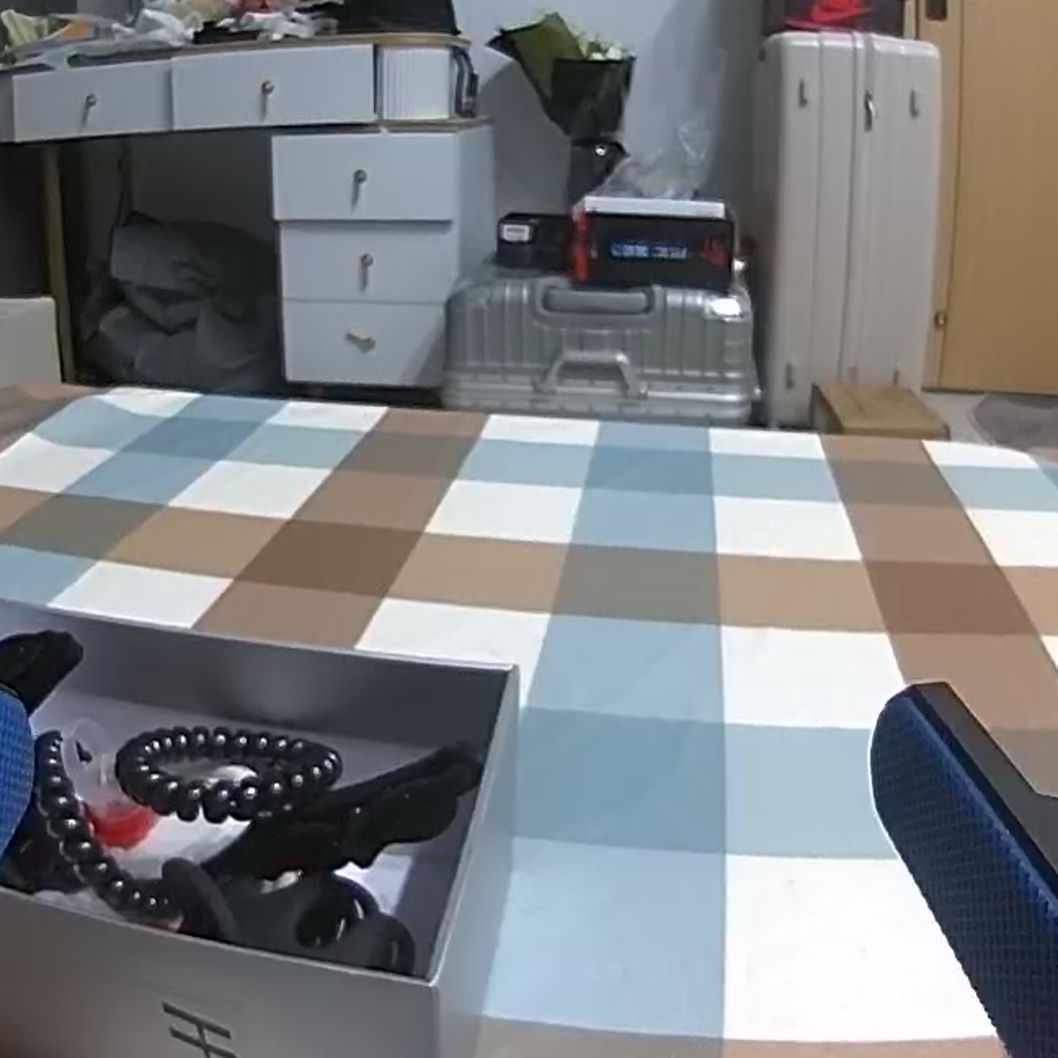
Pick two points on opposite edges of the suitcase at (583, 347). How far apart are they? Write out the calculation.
Real span ≈ 46.0 cm
Opposite edges: (445, 339), (755, 357)
Apparent span = √((755 - 445)² + (357 - 339)²) = 311 px
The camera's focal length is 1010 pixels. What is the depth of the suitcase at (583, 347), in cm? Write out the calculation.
Depth = focal length × real span / apparent span = 1010 × 46.0 / 311 = 149.4 cm
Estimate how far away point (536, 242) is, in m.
1.575
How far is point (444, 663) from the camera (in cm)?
21.6
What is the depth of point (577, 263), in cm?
145.3
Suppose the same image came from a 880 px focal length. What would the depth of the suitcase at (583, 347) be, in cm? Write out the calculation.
Depth = focal length × real span / apparent span = 880 × 46.0 / 311 = 130.2 cm
